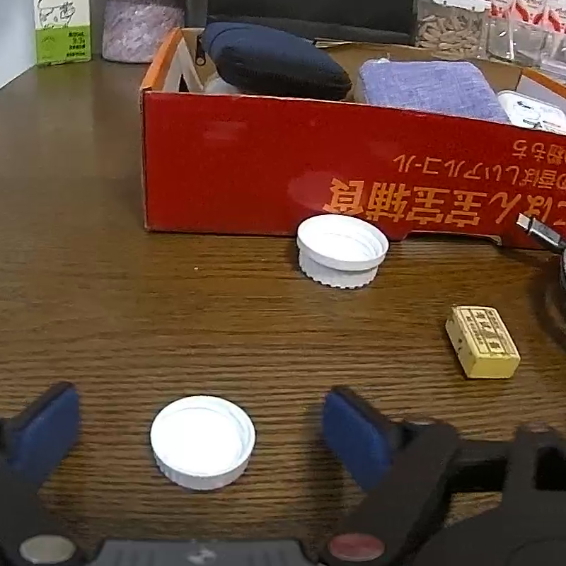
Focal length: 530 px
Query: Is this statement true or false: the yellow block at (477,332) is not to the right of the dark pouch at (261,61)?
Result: False
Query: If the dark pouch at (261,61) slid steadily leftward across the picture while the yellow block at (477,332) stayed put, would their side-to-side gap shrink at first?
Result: No
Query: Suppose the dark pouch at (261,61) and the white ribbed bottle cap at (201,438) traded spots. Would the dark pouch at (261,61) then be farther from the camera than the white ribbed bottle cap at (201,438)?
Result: No
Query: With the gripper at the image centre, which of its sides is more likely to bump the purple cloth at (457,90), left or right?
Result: Right
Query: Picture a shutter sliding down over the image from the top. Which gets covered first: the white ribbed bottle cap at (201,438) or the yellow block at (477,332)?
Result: The yellow block
